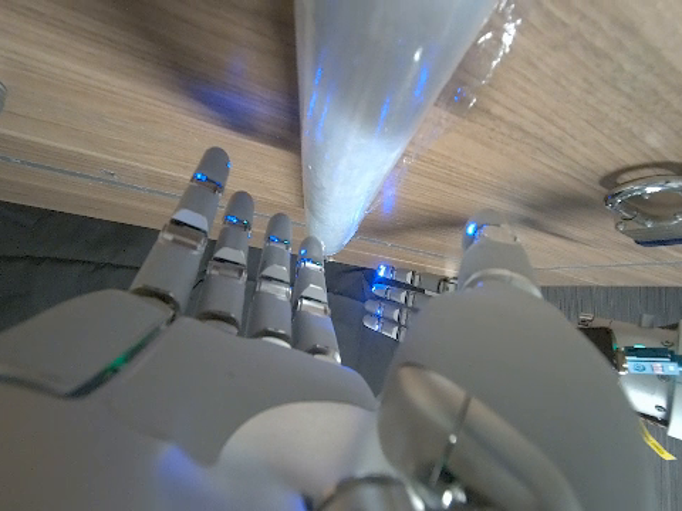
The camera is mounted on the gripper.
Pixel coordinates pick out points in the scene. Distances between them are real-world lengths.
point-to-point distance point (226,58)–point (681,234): 11.6 inches
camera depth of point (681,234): 8.6 inches
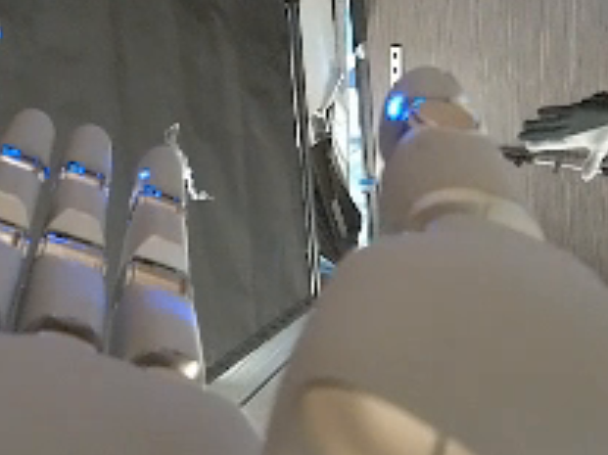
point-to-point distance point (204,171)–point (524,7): 59.0 inches
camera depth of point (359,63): 95.6 inches
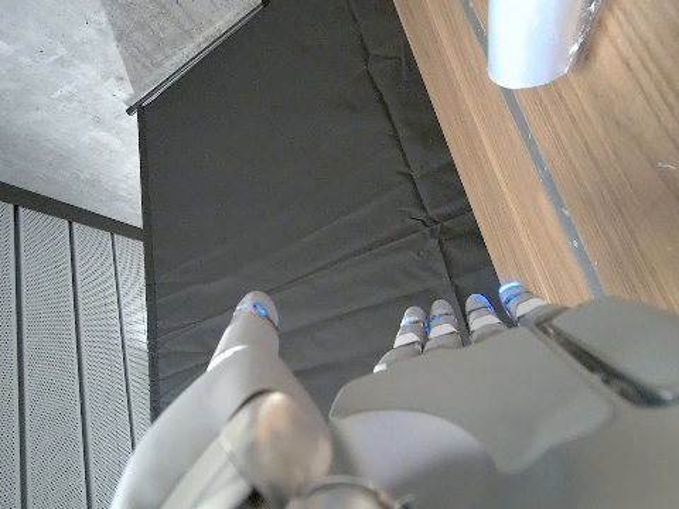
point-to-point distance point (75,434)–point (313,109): 58.4 inches
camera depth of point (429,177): 25.5 inches
